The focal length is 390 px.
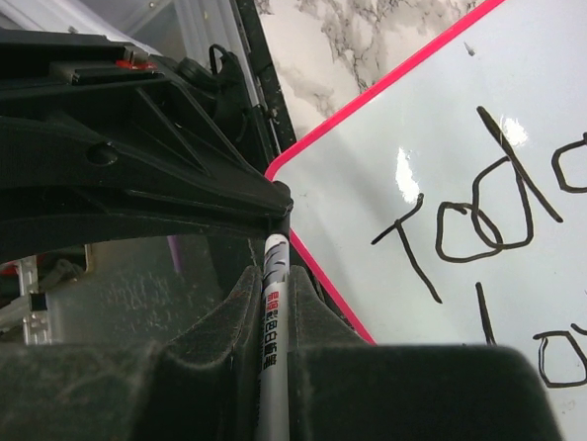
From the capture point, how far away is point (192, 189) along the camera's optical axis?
148 mm

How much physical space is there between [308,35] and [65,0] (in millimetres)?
248

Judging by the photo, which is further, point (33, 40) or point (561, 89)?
point (561, 89)

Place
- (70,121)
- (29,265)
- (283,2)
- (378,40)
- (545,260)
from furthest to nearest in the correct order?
(29,265) → (283,2) → (378,40) → (545,260) → (70,121)

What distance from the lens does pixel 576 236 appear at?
0.699 ft

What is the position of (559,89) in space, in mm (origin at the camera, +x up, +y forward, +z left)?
(67, 197, -137)

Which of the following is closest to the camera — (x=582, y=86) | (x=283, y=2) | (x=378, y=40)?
(x=582, y=86)

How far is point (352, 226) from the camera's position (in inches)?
9.34

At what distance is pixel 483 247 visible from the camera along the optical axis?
0.737 ft

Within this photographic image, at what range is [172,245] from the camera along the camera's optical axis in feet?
1.73

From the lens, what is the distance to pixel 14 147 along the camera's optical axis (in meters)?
0.11

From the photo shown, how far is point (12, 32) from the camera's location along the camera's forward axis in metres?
0.13

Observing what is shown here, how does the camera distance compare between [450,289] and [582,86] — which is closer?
[582,86]

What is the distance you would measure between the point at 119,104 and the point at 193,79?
24.6cm

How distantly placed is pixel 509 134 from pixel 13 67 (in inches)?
8.83

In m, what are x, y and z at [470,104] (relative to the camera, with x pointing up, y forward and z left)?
(0.062, 0.207, -0.095)

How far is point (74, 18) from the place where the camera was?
0.35 meters

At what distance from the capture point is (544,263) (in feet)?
0.72

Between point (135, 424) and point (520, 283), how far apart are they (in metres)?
0.24

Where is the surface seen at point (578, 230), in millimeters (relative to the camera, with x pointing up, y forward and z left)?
(-6, 212, -158)

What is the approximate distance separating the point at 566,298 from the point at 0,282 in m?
0.92

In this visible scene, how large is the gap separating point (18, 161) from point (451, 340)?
9.51 inches

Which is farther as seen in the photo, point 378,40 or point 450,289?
point 378,40
